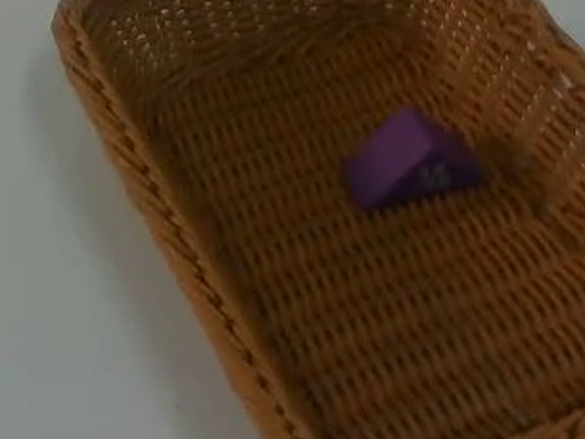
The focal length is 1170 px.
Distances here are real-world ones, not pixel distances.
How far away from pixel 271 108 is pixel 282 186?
5.3cm

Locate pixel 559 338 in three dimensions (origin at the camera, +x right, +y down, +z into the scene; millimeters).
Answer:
(107, 48, 488)

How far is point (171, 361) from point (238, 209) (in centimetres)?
8.5

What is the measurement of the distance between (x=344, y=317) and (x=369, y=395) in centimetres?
3.9

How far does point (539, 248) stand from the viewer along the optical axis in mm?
521

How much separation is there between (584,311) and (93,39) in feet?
0.81

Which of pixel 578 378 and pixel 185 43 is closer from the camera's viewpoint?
pixel 578 378

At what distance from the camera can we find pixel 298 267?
0.51 m

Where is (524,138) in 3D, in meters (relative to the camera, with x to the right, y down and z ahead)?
(0.104, -0.036, 0.545)

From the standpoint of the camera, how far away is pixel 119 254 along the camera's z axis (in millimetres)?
516

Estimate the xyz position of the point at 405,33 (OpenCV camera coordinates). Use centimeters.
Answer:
(5.7, -9.5, 60.8)

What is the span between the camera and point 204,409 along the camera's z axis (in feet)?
1.52

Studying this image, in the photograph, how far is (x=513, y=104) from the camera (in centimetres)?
54.9

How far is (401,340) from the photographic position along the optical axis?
487 mm

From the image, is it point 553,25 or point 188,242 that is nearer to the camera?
point 188,242

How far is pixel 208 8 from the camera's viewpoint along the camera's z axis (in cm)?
57.6

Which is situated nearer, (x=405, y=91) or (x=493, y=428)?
(x=493, y=428)

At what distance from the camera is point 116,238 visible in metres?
0.52

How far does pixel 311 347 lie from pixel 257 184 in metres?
0.09

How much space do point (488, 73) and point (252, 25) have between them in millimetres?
119

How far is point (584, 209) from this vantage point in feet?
1.70
